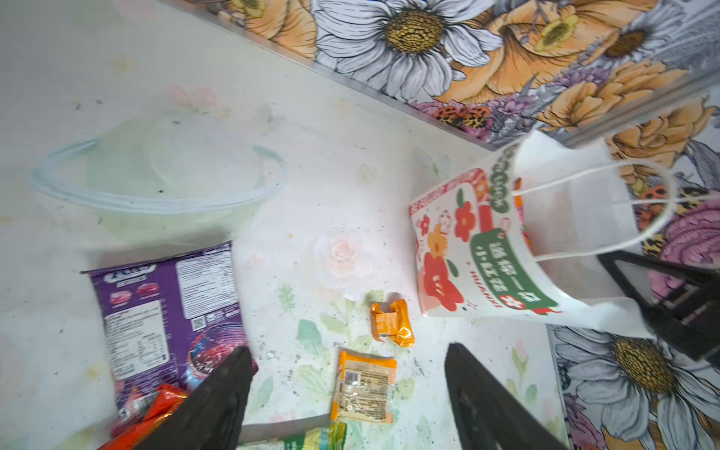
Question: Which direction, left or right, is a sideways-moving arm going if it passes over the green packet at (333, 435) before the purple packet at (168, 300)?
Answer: left

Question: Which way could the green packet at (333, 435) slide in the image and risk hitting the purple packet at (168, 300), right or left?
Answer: left

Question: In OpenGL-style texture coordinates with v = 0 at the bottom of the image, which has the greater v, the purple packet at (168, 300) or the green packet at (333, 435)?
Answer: the purple packet

